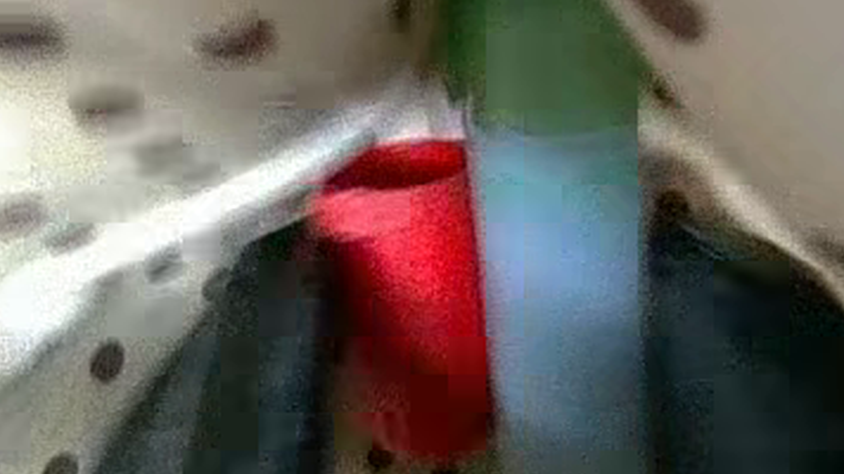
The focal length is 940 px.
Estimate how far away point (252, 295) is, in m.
0.084
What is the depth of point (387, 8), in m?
0.076
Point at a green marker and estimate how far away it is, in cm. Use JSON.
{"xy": [534, 50], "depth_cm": 7.5}
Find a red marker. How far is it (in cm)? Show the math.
Pixel: (404, 290)
Endpoints: (382, 144), (422, 460)
Size in pixels = √((422 − 382)² + (460 − 144)²) = 319 px
True size ≈ 3.3 cm
Distance from the camera = focal length × true size / size in pixels = 940 × 3.3 / 319 = 9.7 cm
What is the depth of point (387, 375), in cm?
9.4
